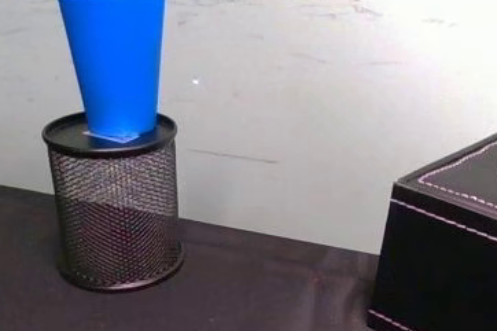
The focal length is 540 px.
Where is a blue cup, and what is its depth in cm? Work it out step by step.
Location: (111, 21)
Opposite edges: (74, 64), (159, 64)
Size in pixels = 159 − 74 = 85 px
Real size ≈ 5.0 cm
Distance = focal length × real size / size in pixels = 540 × 5.0 / 85 = 31.8 cm
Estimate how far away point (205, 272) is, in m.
0.377
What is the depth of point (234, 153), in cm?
69.8
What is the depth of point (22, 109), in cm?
79.6
